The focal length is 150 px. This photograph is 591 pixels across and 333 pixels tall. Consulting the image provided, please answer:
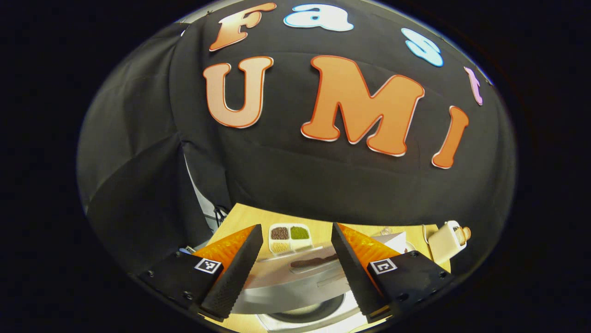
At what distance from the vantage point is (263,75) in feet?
1.188

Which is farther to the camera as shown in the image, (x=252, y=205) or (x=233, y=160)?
(x=252, y=205)

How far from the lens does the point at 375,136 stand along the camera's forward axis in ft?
1.311

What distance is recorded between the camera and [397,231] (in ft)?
1.725

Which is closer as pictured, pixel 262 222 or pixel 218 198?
pixel 262 222

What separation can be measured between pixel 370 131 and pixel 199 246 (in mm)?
1409

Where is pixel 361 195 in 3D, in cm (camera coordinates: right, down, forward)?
(26.0, 12.5, 53.7)

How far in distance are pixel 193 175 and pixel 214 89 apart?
552mm

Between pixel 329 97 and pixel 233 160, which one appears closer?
pixel 329 97

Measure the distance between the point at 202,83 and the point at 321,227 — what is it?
864 mm

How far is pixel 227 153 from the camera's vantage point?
0.604m

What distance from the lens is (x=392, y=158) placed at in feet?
1.400

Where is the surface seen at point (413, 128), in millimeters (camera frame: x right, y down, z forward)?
(381, -145, 351)

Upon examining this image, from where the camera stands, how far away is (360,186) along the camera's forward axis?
51.4cm

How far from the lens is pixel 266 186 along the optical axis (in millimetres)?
633

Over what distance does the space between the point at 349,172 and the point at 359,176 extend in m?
0.044

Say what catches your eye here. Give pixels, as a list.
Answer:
- open white rice cooker (300,314)

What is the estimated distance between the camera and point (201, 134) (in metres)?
0.591
